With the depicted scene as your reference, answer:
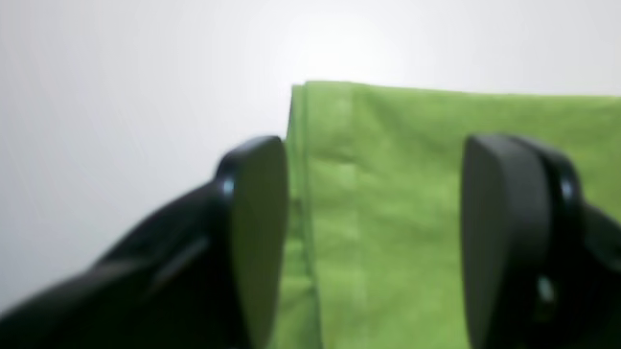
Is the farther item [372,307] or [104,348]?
[372,307]

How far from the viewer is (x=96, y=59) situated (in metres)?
0.256

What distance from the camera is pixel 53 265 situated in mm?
220

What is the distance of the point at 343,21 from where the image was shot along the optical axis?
25.0cm

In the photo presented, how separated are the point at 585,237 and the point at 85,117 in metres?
0.221

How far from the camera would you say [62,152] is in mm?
239

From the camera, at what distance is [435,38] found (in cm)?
24.1

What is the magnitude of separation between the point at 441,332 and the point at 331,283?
46 mm

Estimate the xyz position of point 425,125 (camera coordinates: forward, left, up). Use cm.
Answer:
(21.6, -4.9, 2.1)

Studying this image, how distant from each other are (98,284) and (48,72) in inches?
8.43

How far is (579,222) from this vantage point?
78 mm

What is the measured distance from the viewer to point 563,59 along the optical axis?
0.757ft

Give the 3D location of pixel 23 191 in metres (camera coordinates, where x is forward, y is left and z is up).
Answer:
(0.234, 0.118, -0.008)

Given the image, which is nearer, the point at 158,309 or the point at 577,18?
the point at 158,309

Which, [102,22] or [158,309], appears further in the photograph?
[102,22]

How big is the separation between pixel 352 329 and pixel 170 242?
0.413ft

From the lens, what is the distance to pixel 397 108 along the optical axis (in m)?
0.218

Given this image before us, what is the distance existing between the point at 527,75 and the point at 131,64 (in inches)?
7.10

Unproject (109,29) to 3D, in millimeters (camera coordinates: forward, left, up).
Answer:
(262, 92, 67)

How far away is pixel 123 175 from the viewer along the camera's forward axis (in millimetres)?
232

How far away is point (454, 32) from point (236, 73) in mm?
103
